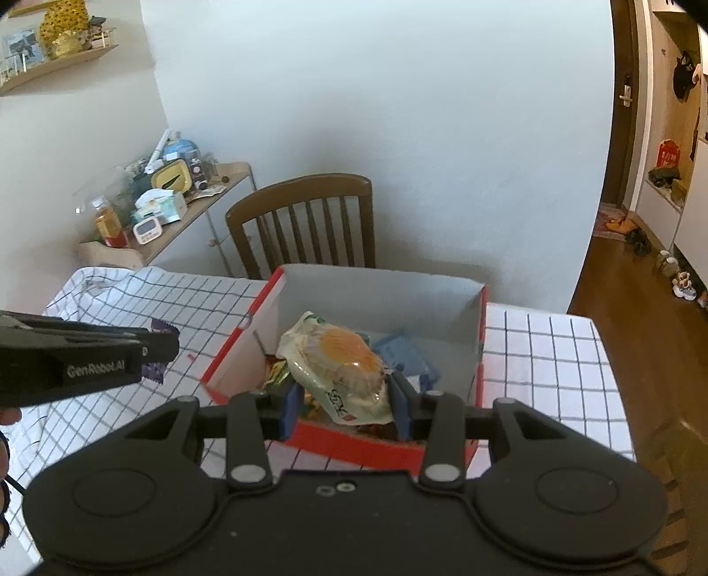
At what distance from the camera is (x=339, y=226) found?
1065 mm

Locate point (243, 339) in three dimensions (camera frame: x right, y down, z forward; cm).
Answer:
(-12.4, 4.4, 37.9)

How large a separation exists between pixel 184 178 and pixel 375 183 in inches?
26.49

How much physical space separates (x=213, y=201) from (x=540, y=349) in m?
0.970

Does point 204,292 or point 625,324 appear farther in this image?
point 625,324

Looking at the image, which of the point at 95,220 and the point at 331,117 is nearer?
the point at 95,220

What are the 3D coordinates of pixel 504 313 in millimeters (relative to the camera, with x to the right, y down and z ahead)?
(244, 18, 470)

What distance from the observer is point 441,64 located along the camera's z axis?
2.451 feet

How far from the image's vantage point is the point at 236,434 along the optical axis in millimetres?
71

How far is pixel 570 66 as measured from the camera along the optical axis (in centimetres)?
60.7

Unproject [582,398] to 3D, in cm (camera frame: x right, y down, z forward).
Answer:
(30.7, 12.5, 33.6)

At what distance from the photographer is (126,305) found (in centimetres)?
63.1

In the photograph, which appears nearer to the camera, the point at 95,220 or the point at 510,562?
the point at 510,562

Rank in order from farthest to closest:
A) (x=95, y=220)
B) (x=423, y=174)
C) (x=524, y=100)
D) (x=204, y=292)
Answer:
(x=423, y=174)
(x=524, y=100)
(x=95, y=220)
(x=204, y=292)

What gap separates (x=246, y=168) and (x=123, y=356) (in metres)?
1.168

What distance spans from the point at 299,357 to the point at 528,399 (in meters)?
0.348

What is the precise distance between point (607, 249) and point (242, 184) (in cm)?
230.5

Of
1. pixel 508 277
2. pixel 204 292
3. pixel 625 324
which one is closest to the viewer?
pixel 204 292

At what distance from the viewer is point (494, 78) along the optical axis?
72.6 cm

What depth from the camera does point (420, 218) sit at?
1123mm

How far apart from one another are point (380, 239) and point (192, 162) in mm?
763

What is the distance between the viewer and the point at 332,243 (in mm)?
1081

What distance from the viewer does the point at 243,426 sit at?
76 mm
